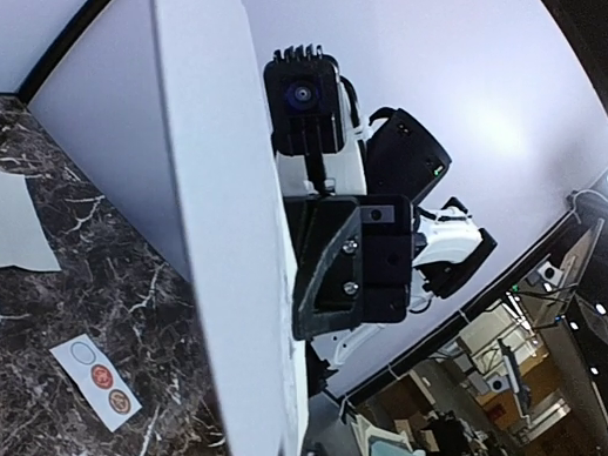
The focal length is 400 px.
point (x=546, y=174) distance to camera:
0.760 m.
point (x=519, y=276) depth from viewpoint:
0.803 m.
point (x=6, y=72) z-depth:
0.593 m.
camera depth of point (x=407, y=84):
0.723 m.
farther from camera (point (x=163, y=411) vs point (x=451, y=407)):
Point (x=451, y=407).
point (x=512, y=62) z distance from camera:
0.705 m.
